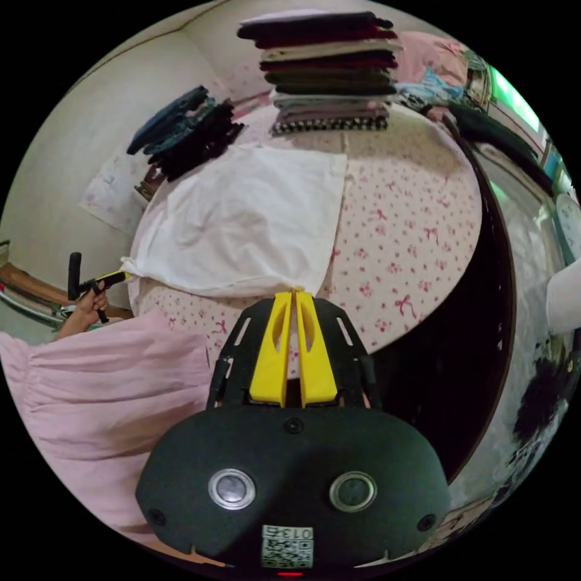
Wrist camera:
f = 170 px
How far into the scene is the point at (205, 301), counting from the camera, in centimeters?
26.0 cm
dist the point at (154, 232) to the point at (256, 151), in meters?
0.393 m
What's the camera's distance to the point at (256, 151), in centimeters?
34.2 cm
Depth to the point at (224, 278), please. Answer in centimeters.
25.5 cm
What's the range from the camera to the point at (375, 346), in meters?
0.169 m
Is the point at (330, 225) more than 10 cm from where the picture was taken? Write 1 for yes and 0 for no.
1
